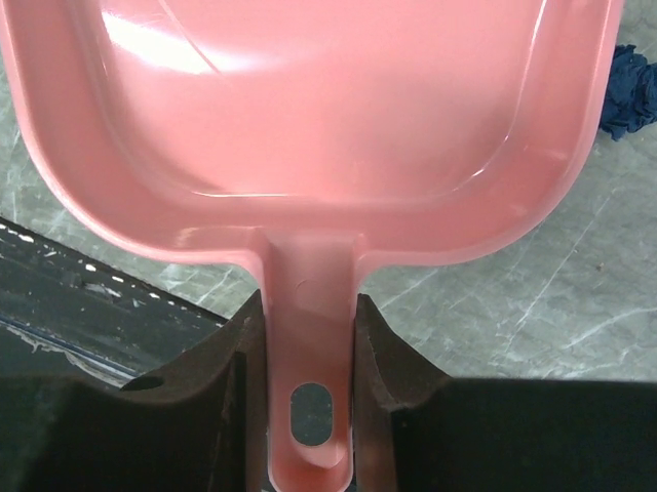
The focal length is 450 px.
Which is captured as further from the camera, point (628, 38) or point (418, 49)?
point (628, 38)

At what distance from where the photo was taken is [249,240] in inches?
4.74

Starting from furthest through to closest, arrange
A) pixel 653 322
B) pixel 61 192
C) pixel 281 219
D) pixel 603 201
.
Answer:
pixel 653 322 → pixel 603 201 → pixel 281 219 → pixel 61 192

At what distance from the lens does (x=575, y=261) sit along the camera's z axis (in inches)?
9.37

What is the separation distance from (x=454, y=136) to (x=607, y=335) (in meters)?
0.191

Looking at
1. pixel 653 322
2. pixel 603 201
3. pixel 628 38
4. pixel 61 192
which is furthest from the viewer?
pixel 653 322

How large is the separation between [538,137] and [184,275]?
0.196 m

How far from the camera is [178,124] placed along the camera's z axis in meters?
0.136

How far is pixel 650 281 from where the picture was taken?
0.788ft

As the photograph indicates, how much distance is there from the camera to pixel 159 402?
0.053m

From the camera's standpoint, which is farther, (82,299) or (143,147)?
(82,299)

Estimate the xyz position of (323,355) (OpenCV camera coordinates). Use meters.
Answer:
(-0.001, 0.031, 0.127)

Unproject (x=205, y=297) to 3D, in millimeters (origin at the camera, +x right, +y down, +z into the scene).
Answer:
(-71, 30, 258)

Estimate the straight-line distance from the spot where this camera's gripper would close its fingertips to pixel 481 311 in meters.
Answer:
0.140

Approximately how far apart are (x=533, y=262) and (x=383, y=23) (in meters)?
0.163

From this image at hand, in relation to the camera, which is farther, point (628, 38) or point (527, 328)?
point (527, 328)

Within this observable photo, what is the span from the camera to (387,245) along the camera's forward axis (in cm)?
12.2

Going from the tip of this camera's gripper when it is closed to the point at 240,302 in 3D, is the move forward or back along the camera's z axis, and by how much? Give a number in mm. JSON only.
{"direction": "forward", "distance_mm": 109}

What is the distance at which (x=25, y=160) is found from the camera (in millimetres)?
231

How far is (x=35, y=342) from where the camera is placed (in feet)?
0.889

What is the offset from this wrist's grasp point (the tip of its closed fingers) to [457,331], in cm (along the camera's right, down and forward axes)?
(8.0, 3.2, 11.0)

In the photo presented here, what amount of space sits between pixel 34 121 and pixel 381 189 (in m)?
0.094

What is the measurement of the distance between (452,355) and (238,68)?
0.205 meters

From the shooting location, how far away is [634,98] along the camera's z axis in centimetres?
18.8

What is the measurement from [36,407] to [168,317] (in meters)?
0.243

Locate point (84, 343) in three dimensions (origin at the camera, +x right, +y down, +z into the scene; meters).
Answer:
(-0.151, 0.060, 0.274)

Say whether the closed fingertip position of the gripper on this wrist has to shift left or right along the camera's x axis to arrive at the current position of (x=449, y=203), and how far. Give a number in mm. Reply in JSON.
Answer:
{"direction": "right", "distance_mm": 42}
